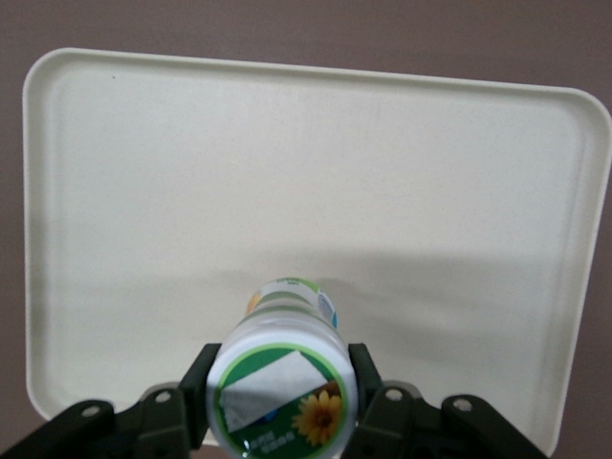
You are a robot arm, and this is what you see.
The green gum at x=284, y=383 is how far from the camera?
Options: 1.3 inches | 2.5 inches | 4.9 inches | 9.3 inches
4.9 inches

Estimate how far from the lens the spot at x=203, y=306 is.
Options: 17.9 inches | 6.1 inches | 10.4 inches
10.4 inches

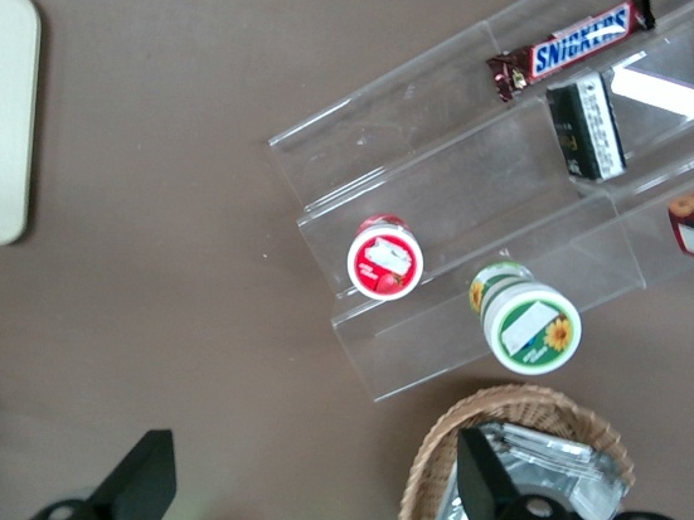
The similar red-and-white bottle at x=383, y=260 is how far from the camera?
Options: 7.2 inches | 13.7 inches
13.7 inches

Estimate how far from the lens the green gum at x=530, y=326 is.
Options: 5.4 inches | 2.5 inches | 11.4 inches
11.4 inches

